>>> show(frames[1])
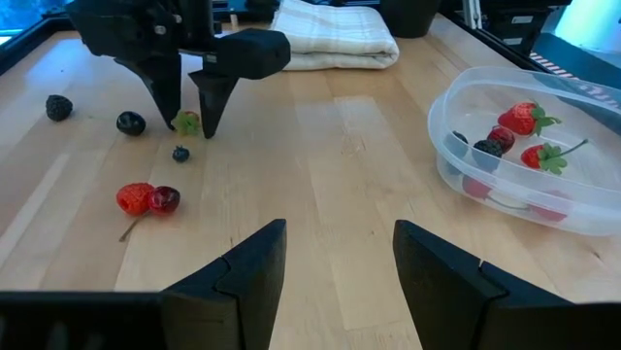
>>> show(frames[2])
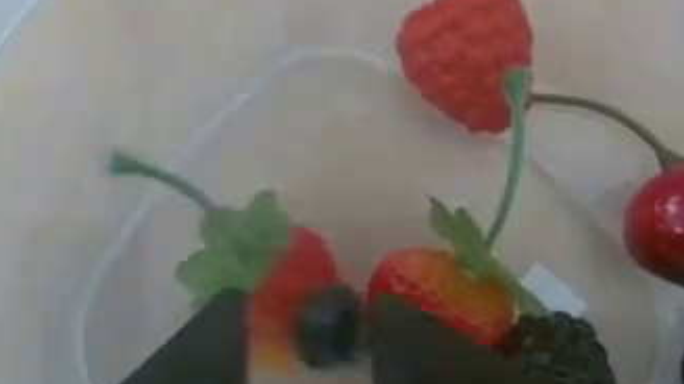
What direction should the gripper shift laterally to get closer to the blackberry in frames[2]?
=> right
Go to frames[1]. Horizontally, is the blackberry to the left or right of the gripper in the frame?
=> right
